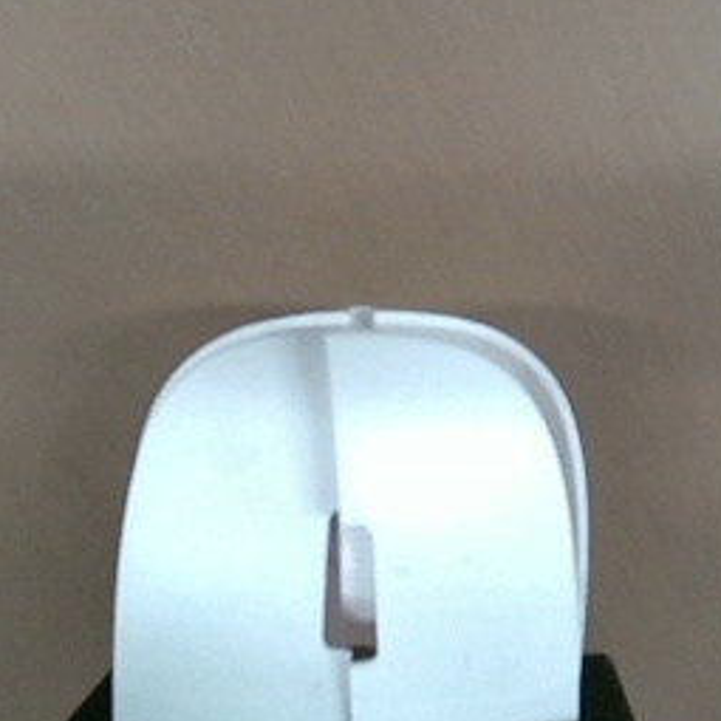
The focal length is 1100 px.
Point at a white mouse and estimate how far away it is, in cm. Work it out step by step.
Location: (349, 606)
Edge pixels: (117, 655), (578, 655)
Size in pixels = 578 − 117 = 461 px
Physical size ≈ 5.6 cm
Depth = focal length × physical size ÷ size in pixels = 1100 × 5.6 ÷ 461 = 13.4 cm
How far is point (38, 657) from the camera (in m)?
0.167
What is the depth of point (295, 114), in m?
0.156
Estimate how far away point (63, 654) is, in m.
0.167
